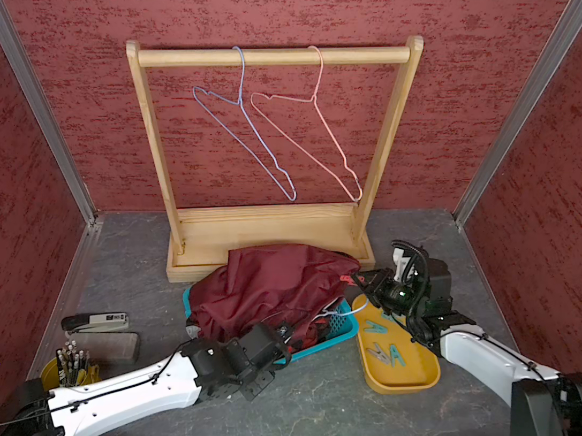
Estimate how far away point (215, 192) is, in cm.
119.4
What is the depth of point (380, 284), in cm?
78.2
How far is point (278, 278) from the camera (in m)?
0.880
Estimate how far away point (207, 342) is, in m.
0.577
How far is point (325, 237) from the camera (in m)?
1.168
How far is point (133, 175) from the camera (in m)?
1.151
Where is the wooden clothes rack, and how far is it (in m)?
(195, 236), 1.179 m
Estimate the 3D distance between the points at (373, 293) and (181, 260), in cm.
56.6
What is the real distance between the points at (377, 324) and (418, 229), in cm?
39.1
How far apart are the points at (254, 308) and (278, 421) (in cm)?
25.2
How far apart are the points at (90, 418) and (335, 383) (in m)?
0.596
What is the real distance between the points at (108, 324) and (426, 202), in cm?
100.0
